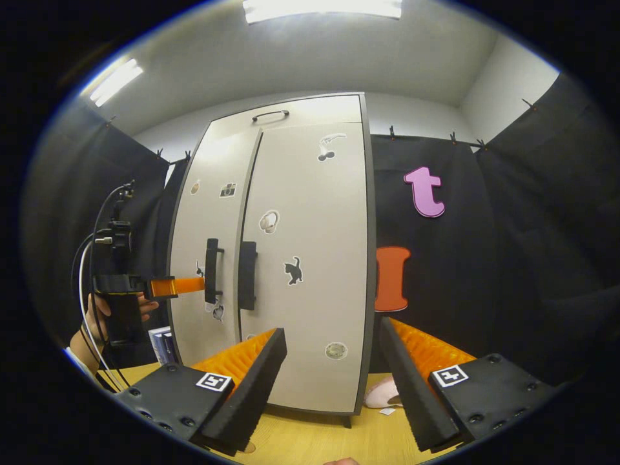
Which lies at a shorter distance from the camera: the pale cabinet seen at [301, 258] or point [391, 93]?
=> pale cabinet seen at [301, 258]
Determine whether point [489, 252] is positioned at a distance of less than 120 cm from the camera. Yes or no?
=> Yes.
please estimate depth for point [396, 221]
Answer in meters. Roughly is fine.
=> 0.89
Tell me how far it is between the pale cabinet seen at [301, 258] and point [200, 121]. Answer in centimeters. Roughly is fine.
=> 257
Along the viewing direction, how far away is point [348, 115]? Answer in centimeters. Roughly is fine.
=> 49
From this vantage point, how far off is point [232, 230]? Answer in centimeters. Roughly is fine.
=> 47
